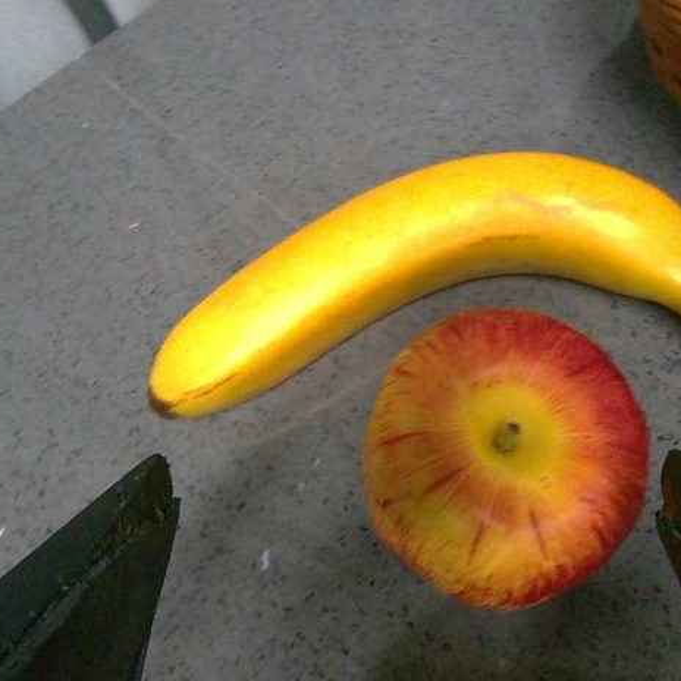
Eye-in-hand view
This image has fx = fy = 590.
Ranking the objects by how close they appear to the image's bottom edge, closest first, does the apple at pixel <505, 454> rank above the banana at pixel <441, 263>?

yes

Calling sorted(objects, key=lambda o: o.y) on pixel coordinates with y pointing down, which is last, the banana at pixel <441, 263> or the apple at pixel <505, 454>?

the apple

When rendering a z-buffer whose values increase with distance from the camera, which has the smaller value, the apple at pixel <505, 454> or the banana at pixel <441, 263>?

the apple

